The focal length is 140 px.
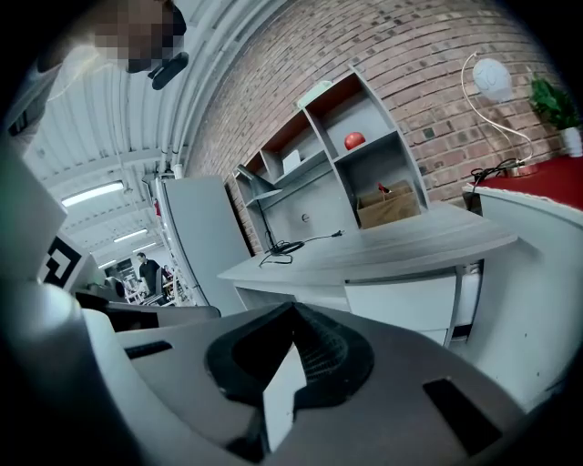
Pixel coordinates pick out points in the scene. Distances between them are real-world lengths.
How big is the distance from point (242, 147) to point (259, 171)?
0.31m

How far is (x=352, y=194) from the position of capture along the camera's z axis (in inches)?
21.03

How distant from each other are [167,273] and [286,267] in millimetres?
6248

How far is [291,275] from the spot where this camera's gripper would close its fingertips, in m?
0.21

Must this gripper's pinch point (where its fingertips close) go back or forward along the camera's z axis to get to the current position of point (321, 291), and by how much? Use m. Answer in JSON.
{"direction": "forward", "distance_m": 0.207}

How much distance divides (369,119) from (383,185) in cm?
28.6

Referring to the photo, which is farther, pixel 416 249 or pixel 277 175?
pixel 277 175

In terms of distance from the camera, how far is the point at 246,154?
94.5cm

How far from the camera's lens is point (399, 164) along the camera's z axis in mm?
415

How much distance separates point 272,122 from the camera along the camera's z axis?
71.7 centimetres

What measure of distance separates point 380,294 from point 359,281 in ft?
0.15

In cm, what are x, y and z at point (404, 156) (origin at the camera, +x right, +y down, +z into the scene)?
(41.0, -28.6, 38.3)

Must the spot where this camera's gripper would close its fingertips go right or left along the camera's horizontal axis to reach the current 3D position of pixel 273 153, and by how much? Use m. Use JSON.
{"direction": "left", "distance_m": 0.102}

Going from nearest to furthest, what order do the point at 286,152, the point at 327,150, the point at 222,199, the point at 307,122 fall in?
the point at 327,150
the point at 307,122
the point at 286,152
the point at 222,199

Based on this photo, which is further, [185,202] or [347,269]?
[185,202]

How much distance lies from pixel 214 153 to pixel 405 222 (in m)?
1.70

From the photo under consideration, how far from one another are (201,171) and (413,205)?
2.16 m

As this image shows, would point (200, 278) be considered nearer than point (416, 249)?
No

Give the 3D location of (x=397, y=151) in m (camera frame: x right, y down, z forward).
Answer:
(0.401, -0.315, 0.402)

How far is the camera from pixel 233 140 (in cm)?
98.9

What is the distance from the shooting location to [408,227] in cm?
27.6

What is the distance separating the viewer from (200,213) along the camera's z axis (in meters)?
0.95

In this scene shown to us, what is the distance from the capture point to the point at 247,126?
2.789 ft

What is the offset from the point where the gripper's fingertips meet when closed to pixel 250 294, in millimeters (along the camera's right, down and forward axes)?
(-236, 294, 616)

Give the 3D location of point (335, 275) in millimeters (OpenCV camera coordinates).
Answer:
(74, 72, 225)

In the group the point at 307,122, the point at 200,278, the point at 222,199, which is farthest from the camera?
the point at 222,199

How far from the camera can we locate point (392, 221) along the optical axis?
378 mm
